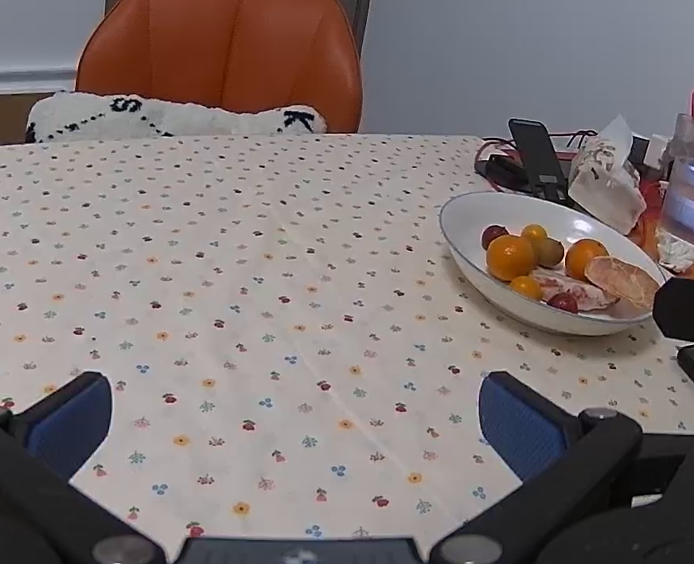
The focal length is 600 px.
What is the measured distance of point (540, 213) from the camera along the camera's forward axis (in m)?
0.54

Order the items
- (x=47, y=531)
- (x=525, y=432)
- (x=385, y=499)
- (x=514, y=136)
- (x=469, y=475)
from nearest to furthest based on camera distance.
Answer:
(x=47, y=531) < (x=525, y=432) < (x=385, y=499) < (x=469, y=475) < (x=514, y=136)

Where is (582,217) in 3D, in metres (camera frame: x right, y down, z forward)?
(0.228, -0.059, 0.537)

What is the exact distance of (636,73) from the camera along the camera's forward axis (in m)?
1.06

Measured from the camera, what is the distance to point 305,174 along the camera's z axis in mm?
602

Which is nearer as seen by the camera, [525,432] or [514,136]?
[525,432]

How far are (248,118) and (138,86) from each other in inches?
7.90

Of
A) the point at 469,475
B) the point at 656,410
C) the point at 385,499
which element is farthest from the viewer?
the point at 656,410

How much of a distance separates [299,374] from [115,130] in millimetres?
629

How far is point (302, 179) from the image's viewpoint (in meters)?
0.59

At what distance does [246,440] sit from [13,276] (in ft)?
0.68

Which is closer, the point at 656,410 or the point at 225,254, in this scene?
the point at 656,410

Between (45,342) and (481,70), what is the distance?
55.09 inches

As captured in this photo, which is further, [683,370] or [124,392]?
[683,370]

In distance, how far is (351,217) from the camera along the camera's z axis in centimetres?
53.2

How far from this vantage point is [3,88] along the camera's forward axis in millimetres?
1451

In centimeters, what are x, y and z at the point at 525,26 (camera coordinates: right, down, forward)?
(44.7, -61.1, 130.3)

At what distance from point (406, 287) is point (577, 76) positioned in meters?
1.00

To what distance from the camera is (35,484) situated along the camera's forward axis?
7.1 centimetres

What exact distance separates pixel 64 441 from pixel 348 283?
0.33 m

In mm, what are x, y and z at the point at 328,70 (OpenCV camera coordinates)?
(-27, -336, 903)

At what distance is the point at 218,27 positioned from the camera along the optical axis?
921 millimetres

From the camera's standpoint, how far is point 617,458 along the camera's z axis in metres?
0.08
